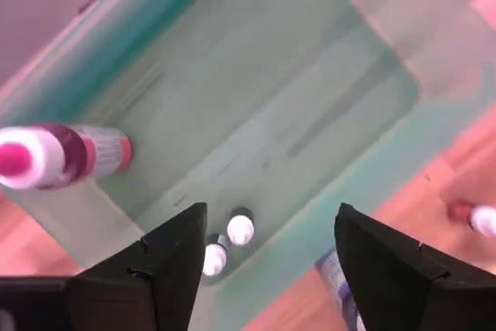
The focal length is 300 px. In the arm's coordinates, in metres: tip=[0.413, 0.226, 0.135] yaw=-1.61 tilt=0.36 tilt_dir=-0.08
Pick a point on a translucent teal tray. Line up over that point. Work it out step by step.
Translucent teal tray: at (282, 119)
Spot straight below the gripper: (261, 193)
Gap right in the picture ≈ 0.016 m
Gap up in the picture ≈ 0.056 m
Picture right, in the arm's axes = (cos(yaw), sin(yaw)) = (cos(-1.61), sin(-1.61)) = (-0.039, -0.999)
Picture up, in the arm's axes = (-sin(yaw), cos(yaw)) = (0.999, -0.039)
Move = gap right * picture right + gap up * picture up = 0.016 * (-0.039, -0.999) + 0.056 * (0.999, -0.039) = (0.055, -0.018) m
Goal = tip + move = (0.413, 0.226) + (0.055, -0.018) = (0.468, 0.208) m
Distance to move = sqrt(0.055^2 + (-0.018)^2) = 0.058 m
Lined up before the move (within 0.02 m)? 0.058 >= 0.02, so no
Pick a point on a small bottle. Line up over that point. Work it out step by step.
Small bottle: at (41, 156)
Spot straight below the gripper: (261, 193)
Gap right in the picture ≈ -0.102 m
Gap up in the picture ≈ 0.025 m
Picture right, in the arm's axes = (cos(yaw), sin(yaw)) = (cos(-1.61), sin(-1.61)) = (-0.039, -0.999)
Picture up, in the arm's axes = (-sin(yaw), cos(yaw)) = (0.999, -0.039)
Move = gap right * picture right + gap up * picture up = -0.102 * (-0.039, -0.999) + 0.025 * (0.999, -0.039) = (0.029, 0.101) m
Goal = tip + move = (0.413, 0.226) + (0.029, 0.101) = (0.442, 0.327) m
Distance to move = sqrt(0.029^2 + 0.101^2) = 0.105 m
Lined up before the move (within 0.02 m)? 0.105 >= 0.02, so no
